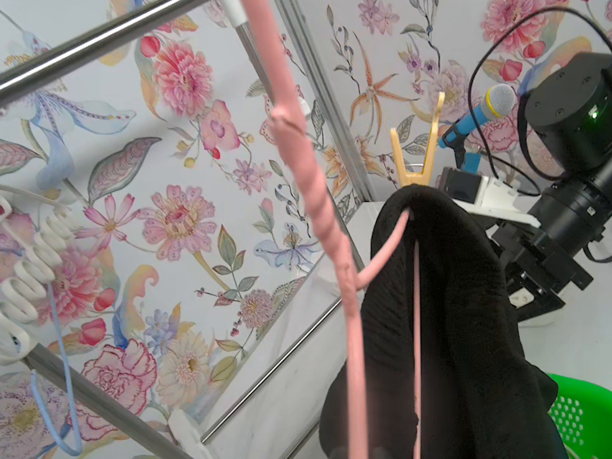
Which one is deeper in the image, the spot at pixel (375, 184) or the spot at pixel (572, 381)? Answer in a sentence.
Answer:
Of the spot at pixel (572, 381) and the spot at pixel (375, 184), the more remote from the camera is the spot at pixel (375, 184).
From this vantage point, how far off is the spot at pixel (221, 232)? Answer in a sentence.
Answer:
The spot at pixel (221, 232) sits 0.844 m from the camera.
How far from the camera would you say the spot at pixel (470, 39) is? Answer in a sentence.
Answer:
The spot at pixel (470, 39) is at a depth of 0.735 m.
